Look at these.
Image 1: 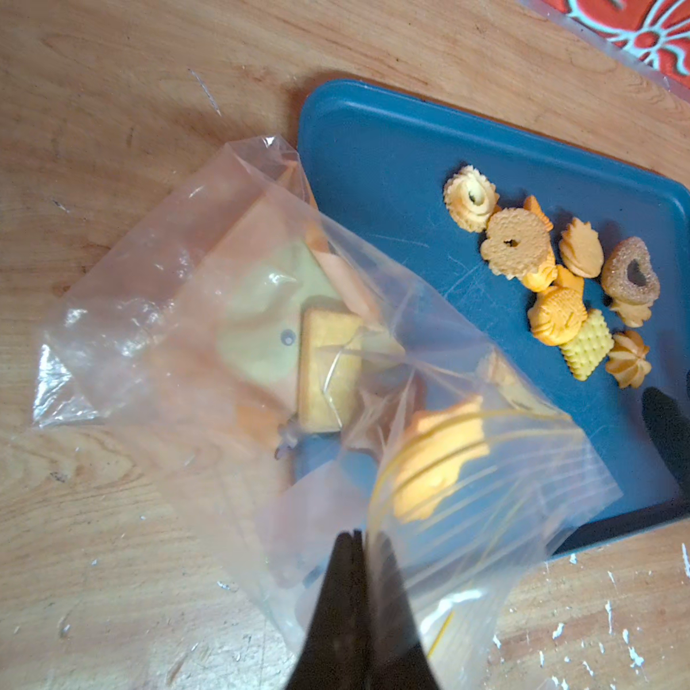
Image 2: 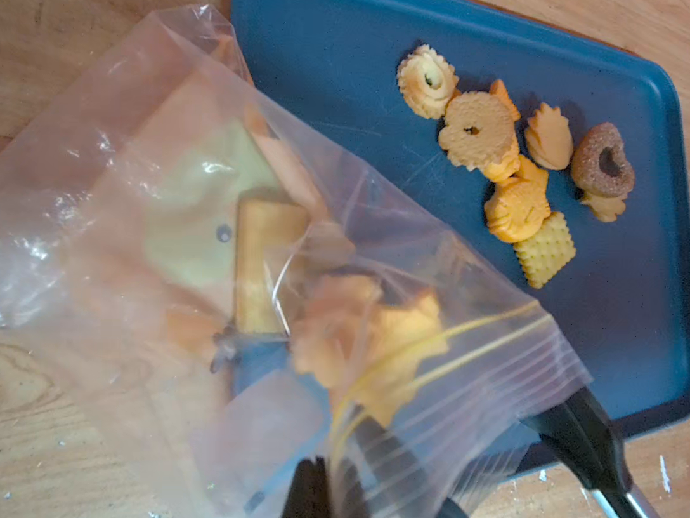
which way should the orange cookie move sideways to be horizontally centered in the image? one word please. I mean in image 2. Left.
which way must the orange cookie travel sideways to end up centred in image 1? Left.
